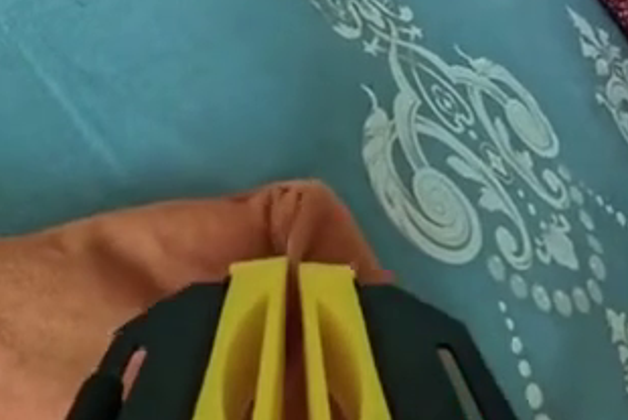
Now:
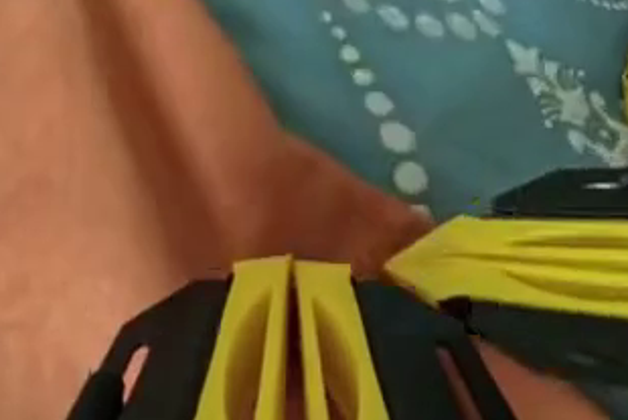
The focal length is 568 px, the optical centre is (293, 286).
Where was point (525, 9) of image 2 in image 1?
[617, 267]
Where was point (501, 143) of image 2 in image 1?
[601, 418]
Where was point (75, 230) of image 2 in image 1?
out of view
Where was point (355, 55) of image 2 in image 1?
[519, 347]
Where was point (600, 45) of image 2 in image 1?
out of view
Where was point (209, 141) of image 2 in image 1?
out of view
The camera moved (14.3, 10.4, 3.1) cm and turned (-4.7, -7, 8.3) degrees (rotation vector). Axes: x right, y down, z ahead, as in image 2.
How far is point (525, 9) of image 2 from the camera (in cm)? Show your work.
Same point in image 1: (617, 267)
Lens distortion: too large to triangulate
Depth ≈ 35.1 cm
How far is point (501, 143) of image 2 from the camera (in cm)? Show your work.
Same point in image 1: (601, 418)
Lens distortion: too large to triangulate
Depth ≈ 28.7 cm
